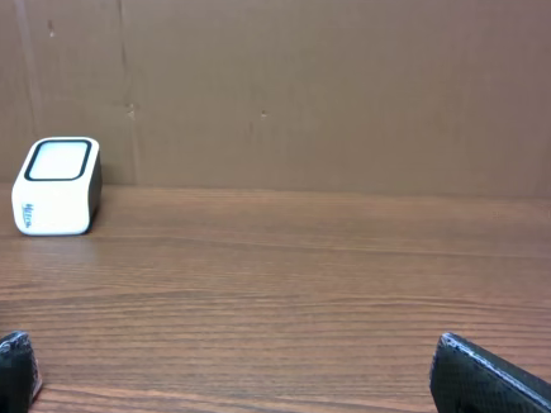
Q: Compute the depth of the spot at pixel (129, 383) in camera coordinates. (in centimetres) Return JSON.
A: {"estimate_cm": 30}
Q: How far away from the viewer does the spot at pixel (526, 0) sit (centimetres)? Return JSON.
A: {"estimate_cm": 55}
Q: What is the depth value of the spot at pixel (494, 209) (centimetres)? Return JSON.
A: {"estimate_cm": 63}
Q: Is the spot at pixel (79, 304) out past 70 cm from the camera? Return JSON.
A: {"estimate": false}
